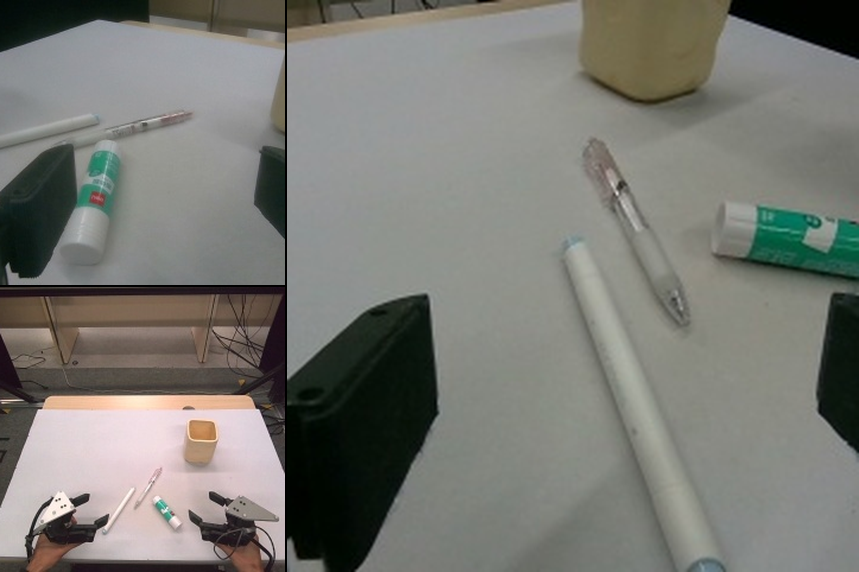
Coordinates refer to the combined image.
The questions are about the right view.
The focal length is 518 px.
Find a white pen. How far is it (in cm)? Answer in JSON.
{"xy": [631, 396], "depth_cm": 17.2}
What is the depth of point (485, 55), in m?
0.411
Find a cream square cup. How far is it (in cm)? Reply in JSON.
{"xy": [650, 43], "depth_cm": 34.1}
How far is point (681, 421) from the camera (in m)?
0.174
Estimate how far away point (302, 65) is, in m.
0.357
